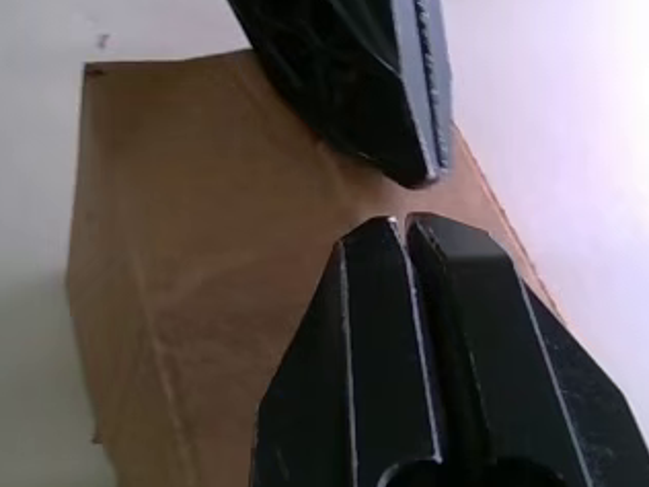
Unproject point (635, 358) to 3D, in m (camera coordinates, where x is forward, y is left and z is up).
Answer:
(0.203, -0.079, -0.029)

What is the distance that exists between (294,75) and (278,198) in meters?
0.022

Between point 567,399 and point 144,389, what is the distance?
6.8 cm

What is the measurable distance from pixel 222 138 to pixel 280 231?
1.9 cm

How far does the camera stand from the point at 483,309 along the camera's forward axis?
0.074m

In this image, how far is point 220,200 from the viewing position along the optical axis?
4.79 inches

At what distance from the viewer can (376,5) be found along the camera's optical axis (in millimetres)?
120

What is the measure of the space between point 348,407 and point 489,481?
1.2 centimetres

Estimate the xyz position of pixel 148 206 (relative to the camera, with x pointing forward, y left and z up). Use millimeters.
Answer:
(120, 26, 5)

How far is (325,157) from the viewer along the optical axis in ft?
0.428

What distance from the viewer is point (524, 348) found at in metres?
0.070

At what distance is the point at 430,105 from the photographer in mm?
125

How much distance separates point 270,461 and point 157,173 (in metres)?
0.069

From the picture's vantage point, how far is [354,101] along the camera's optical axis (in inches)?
4.95

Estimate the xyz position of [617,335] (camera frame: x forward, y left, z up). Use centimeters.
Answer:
(20.6, -7.5, -2.4)

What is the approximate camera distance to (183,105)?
129 millimetres

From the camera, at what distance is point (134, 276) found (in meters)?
0.115
